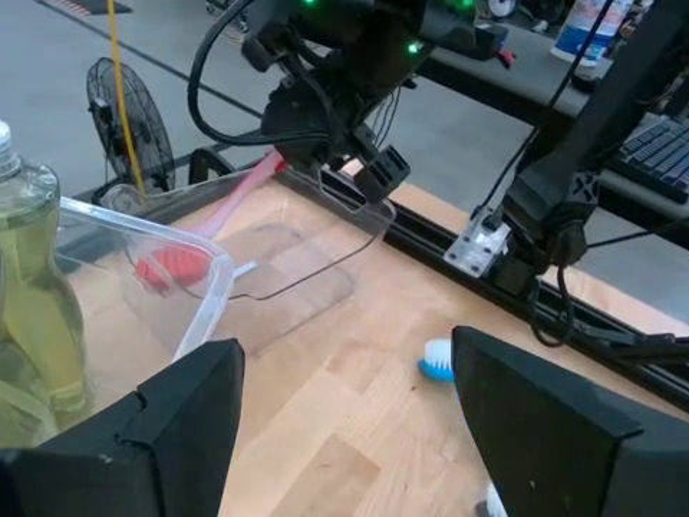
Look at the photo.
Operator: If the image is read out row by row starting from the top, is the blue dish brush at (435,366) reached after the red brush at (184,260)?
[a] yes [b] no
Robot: a
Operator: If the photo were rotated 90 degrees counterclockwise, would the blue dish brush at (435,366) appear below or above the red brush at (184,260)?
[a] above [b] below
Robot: a
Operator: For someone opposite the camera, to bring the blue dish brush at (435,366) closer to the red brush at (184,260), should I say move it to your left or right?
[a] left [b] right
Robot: b
